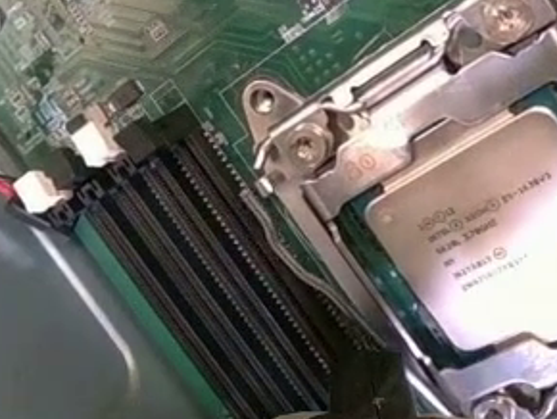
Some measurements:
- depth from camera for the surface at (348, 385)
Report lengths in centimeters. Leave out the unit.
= 14.1
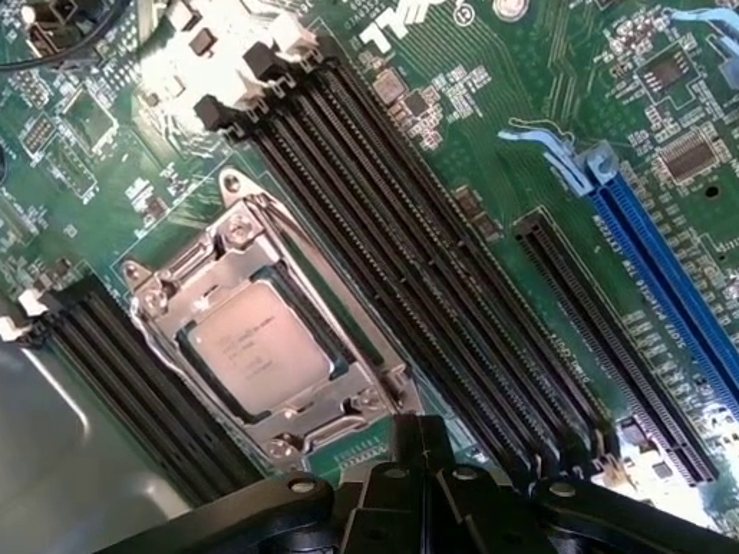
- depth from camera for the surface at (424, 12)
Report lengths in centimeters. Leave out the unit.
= 14.2
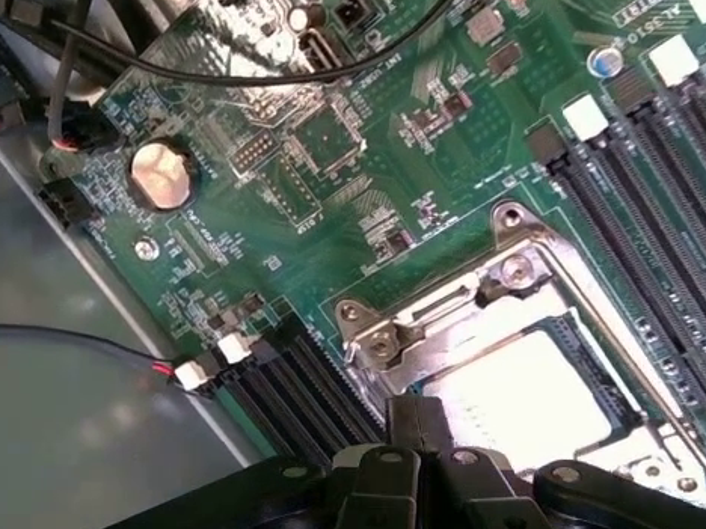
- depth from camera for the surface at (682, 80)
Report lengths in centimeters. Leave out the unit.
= 12.1
